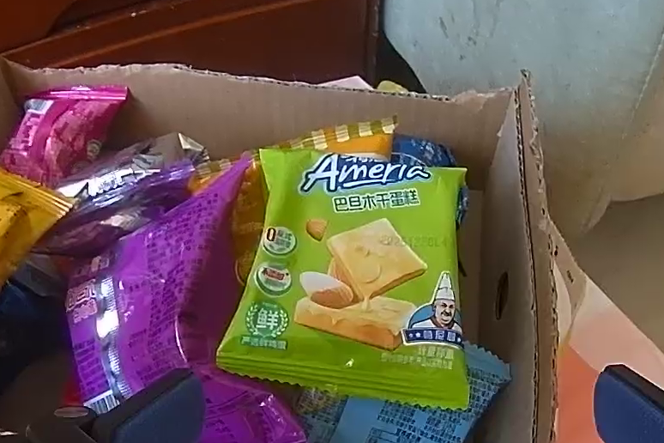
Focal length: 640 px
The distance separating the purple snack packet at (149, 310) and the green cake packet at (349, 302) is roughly sixty-four millimetres.
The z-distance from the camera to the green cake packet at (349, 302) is one hundred eighty-two millimetres.
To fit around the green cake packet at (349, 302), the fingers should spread sixty millimetres.
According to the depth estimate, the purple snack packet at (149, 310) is one hundred eighty-nine millimetres from the camera.
